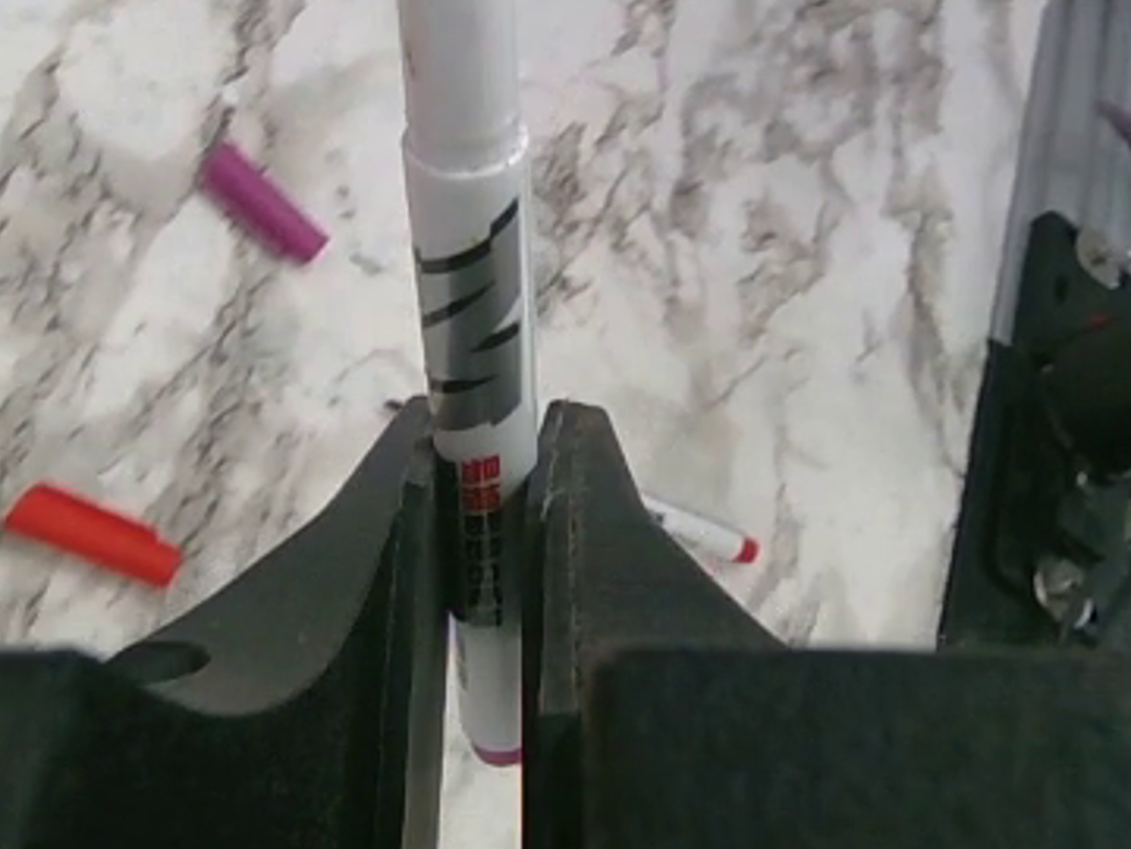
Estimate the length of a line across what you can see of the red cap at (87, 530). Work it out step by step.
True size ~ 4.0 cm
Endpoints: (17, 503), (176, 564)
Size in pixels = sqrt((176 - 17)**2 + (564 - 503)**2) = 170 px
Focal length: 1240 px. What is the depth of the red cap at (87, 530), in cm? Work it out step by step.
Distance = focal length * true size / size in pixels = 1240 * 4.0 / 170 = 29.2 cm
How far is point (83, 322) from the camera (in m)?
0.322
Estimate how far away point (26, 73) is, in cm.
34.0
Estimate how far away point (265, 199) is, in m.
0.354
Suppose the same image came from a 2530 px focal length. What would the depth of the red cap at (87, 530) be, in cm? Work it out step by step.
Distance = focal length * true size / size in pixels = 2530 * 4.0 / 170 = 59.5 cm
